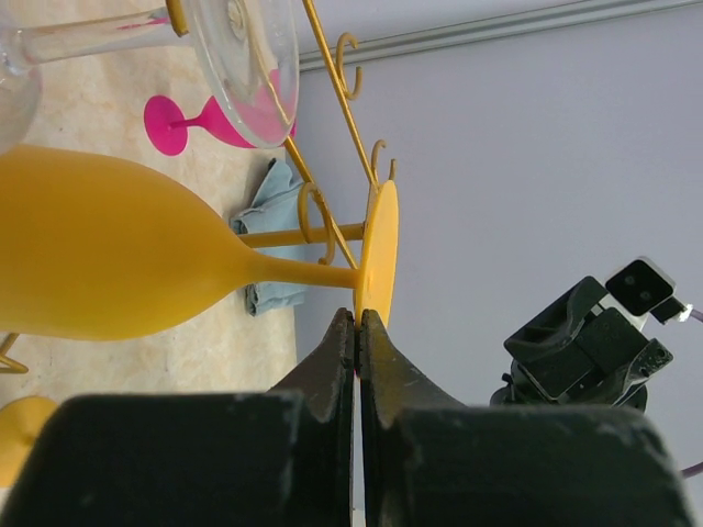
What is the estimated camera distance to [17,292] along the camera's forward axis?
5.48 inches

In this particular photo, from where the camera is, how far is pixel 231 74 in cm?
10.8

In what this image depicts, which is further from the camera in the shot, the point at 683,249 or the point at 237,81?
the point at 683,249

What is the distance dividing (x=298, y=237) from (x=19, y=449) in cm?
32.6

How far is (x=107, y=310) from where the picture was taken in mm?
151

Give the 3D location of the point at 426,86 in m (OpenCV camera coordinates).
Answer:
(0.132, -0.336, 0.807)

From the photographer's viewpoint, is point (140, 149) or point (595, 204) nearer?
point (140, 149)

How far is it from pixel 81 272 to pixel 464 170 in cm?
73.9

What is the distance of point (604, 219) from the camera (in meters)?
0.732

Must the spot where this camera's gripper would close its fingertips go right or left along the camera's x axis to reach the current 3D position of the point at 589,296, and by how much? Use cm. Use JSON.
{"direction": "right", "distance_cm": 19.8}

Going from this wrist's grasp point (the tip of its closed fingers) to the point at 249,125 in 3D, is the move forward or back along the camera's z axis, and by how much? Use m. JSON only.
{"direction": "back", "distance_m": 0.037}

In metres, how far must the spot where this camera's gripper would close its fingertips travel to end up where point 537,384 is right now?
0.276

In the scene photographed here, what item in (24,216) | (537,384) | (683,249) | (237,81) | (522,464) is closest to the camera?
(522,464)

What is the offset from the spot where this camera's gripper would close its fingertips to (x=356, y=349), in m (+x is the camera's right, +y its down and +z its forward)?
(-0.001, 0.003, -0.038)

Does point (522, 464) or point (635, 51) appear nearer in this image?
point (522, 464)

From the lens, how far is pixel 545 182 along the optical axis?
2.484 ft

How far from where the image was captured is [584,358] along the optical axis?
359mm

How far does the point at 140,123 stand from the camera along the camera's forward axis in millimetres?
508

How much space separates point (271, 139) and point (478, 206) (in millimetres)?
721

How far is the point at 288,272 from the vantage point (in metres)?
0.157

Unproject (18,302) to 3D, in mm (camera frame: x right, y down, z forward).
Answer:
(-113, 13, 141)

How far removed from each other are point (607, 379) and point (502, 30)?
0.645m

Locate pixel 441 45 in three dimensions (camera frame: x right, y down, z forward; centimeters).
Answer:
(15.5, -40.4, 78.7)

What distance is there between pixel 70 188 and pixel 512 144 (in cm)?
75.4

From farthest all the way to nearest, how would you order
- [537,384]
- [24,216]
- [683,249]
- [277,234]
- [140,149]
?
1. [683,249]
2. [140,149]
3. [537,384]
4. [277,234]
5. [24,216]

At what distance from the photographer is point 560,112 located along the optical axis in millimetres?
741

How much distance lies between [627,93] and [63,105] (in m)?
0.806
